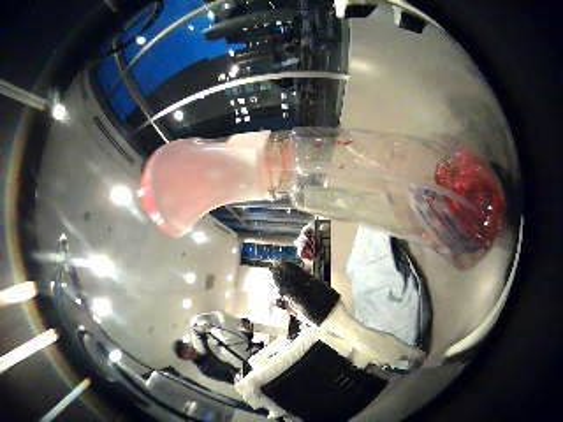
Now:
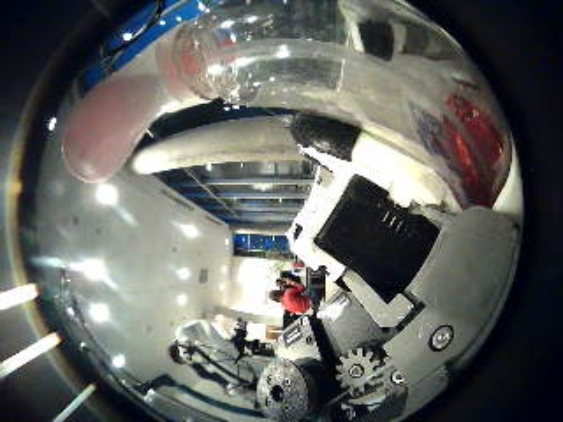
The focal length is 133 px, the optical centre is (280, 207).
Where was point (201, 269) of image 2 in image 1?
[208, 276]
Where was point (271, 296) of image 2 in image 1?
[276, 304]
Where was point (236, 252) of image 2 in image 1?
[243, 261]
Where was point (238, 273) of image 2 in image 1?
[244, 282]
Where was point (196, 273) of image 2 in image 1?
[202, 279]
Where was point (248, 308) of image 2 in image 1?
[252, 317]
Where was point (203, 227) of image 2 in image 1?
[212, 235]
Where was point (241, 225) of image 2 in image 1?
[250, 235]
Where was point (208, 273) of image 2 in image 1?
[214, 280]
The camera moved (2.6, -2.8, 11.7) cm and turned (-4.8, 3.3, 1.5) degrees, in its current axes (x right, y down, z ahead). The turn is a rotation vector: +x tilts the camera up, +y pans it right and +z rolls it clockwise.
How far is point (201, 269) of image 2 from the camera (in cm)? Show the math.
In image 1: (208, 276)
Lens distortion: too large to triangulate
Depth: about 452.2 cm
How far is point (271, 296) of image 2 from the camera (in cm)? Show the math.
In image 1: (276, 304)
Lens distortion: too large to triangulate
Depth: about 215.9 cm
